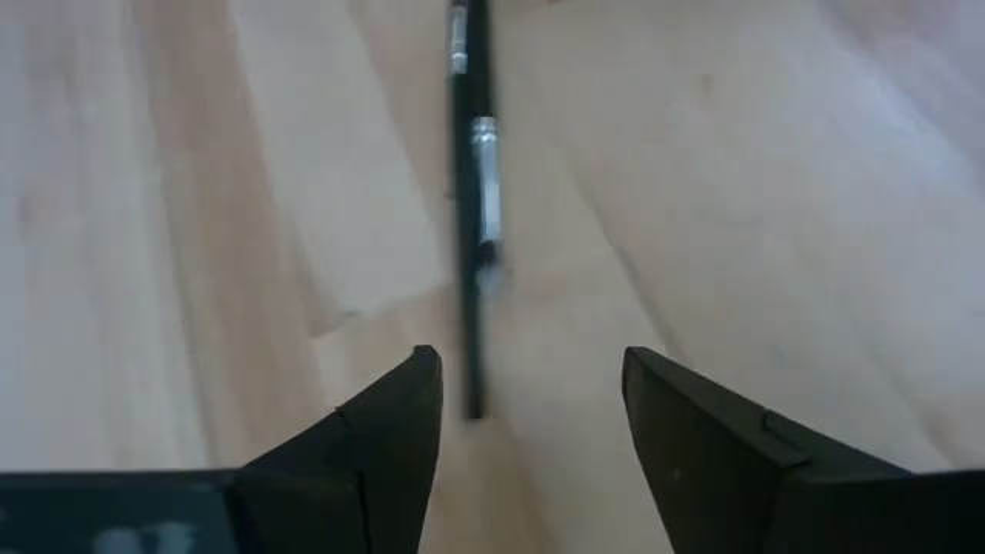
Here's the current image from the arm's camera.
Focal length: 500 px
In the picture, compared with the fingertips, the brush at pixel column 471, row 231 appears higher.
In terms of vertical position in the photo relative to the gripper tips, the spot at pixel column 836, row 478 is further down.
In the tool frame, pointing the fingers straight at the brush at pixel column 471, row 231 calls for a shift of 1.7 cm to the left and 2.0 cm up.
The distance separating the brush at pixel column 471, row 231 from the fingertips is 4.9 cm.
